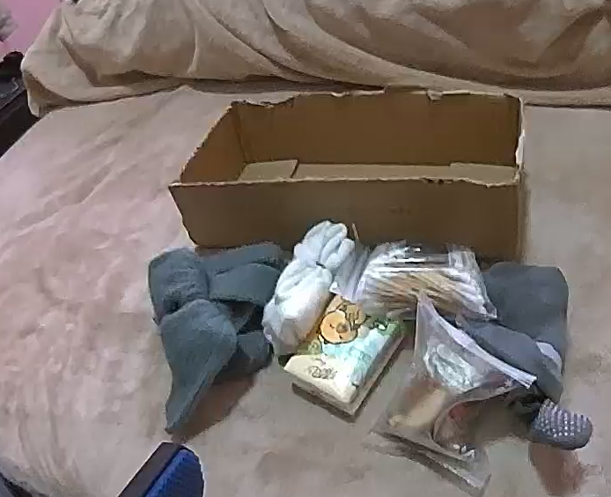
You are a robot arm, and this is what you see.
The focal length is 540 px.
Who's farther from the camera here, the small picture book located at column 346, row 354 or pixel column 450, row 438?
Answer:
The small picture book located at column 346, row 354.
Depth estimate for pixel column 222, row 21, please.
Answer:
Roughly 24.7 inches.
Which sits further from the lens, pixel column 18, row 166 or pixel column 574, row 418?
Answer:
Pixel column 18, row 166.
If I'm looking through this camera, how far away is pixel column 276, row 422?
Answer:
Roughly 12.7 inches.
